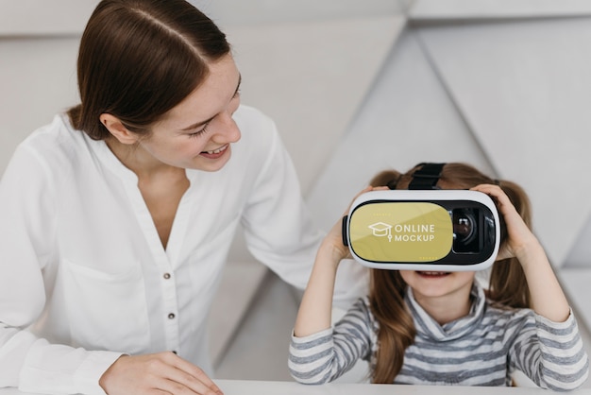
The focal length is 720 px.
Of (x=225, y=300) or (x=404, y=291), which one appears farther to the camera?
(x=225, y=300)

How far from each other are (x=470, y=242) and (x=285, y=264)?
18.3 inches

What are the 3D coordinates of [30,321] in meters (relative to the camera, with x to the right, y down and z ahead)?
(-0.37, 0.17, 1.00)

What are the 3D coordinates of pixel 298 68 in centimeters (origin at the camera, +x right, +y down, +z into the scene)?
(1, -30, 167)

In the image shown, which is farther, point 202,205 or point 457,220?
point 202,205

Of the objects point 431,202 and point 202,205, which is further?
point 202,205

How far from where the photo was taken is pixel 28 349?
3.04 feet

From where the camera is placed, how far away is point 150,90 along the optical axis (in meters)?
0.89

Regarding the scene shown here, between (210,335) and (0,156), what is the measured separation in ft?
2.14

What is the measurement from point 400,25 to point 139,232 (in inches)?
33.6

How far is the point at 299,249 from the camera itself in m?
1.23

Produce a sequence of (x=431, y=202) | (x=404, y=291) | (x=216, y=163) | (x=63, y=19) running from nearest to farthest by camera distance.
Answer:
(x=431, y=202) < (x=216, y=163) < (x=404, y=291) < (x=63, y=19)

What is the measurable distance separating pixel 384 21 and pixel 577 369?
3.12ft

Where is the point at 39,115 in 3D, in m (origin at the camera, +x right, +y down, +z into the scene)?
(-0.60, -0.19, 1.67)

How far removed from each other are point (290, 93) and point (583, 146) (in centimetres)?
68

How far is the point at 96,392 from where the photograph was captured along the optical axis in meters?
0.87

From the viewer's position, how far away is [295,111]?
1.68 m

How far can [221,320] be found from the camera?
1.76 m

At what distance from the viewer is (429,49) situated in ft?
5.49

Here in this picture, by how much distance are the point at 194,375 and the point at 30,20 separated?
109cm

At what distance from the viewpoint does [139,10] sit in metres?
0.90

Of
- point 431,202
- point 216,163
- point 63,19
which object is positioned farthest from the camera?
point 63,19

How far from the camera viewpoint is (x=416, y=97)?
66.8 inches
